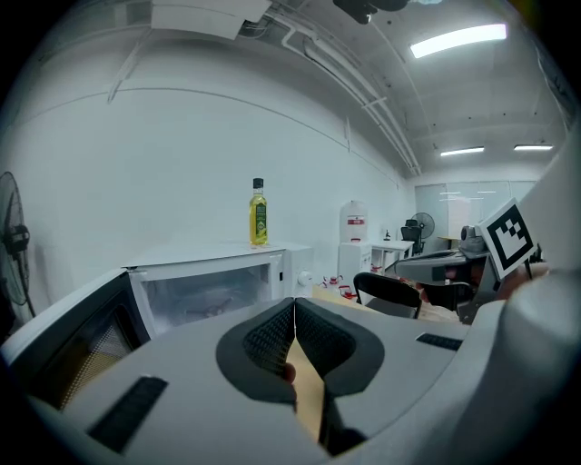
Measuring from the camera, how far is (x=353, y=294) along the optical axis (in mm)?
973

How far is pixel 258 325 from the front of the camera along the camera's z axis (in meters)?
0.066

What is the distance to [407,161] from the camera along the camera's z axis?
2.793 m

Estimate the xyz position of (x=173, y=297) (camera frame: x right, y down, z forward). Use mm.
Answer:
(-417, 234, 368)

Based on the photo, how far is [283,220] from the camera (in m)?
1.142

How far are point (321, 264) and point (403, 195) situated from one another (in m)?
3.874

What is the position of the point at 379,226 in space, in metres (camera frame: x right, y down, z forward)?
(1.645, -0.090, 2.304)

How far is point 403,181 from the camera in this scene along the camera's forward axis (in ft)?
11.331

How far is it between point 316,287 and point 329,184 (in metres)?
1.191

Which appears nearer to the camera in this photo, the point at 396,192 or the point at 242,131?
the point at 242,131

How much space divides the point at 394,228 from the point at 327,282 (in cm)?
270.2

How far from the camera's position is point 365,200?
1.957 metres

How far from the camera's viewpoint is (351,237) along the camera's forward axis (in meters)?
1.483

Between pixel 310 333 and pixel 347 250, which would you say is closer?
pixel 310 333

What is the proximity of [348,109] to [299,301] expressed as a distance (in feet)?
9.337

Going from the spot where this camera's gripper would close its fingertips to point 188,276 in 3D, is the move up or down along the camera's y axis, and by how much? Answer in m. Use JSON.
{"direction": "down", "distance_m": 0.031}

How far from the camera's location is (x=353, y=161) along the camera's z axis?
1.773 metres

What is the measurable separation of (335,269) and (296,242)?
27.08 inches

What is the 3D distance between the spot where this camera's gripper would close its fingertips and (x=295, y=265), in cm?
22.9

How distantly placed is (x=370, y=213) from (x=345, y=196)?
0.762m

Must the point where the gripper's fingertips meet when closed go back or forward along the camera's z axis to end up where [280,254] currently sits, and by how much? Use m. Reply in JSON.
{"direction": "forward", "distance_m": 0.235}

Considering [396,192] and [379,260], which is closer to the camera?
[379,260]

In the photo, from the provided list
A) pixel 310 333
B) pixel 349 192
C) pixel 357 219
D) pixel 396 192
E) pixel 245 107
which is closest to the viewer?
pixel 310 333

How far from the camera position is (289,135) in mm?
1145

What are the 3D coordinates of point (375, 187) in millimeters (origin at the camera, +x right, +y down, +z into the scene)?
(1499, -788, 2178)

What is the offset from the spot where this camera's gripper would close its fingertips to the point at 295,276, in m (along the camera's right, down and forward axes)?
(0.001, 0.062, 0.229)

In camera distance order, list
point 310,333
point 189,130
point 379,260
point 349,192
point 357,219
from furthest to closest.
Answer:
point 379,260 → point 349,192 → point 357,219 → point 189,130 → point 310,333
